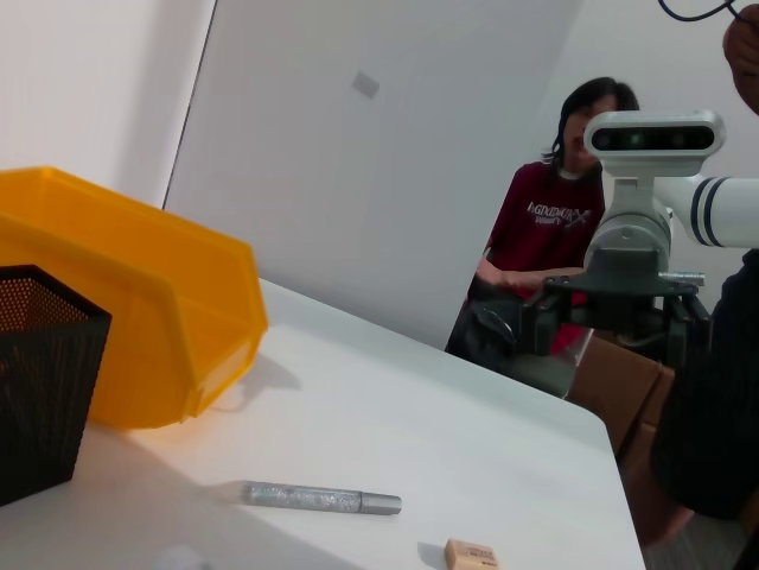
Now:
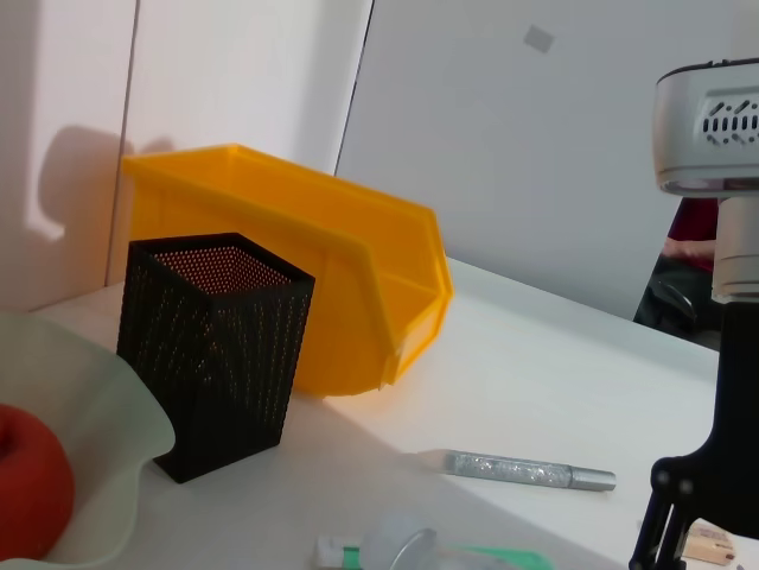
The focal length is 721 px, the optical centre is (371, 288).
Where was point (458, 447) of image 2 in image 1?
[257, 477]
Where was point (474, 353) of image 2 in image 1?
[289, 382]
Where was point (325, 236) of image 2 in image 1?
[129, 272]
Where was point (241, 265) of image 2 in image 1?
[38, 298]
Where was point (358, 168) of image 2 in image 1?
[190, 192]
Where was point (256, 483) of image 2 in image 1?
[41, 521]
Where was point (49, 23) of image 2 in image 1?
out of view
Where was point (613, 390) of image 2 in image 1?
[415, 417]
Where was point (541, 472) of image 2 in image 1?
[333, 498]
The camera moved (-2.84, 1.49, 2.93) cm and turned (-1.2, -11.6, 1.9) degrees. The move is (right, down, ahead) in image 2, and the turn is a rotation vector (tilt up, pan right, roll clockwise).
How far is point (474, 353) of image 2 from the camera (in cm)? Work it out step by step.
Match in image 1: (289, 382)
Lens distortion: small
With the camera's turn undone = (289, 382) rotated by (1.2, 11.6, -1.9) degrees = (438, 367)
Parallax in x = 438 - 474 = -36 px
Pixels from centre = 438 - 371 = 67 px
Depth = (focal length * move right - pixels from centre * move ahead) / parallax = (721 * (-2.84) - 67 * 2.93) / (-36) = (-2047.64 - 196.31) / (-36) = -2243.95 / (-36) = 62.3 cm
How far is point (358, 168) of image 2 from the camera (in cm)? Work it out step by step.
Match in image 1: (190, 192)
Lens distortion: small
With the camera's turn undone = (190, 192) rotated by (1.2, 11.6, -1.9) degrees = (336, 183)
Parallax in x = 336 - 358 = -22 px
Pixels from centre = 336 - 371 = -35 px
Depth = (focal length * move right - pixels from centre * move ahead) / parallax = (721 * (-2.84) - (-35) * 2.93) / (-22) = (-2047.64 - (-102.55)) / (-22) = -1945.09 / (-22) = 88.4 cm
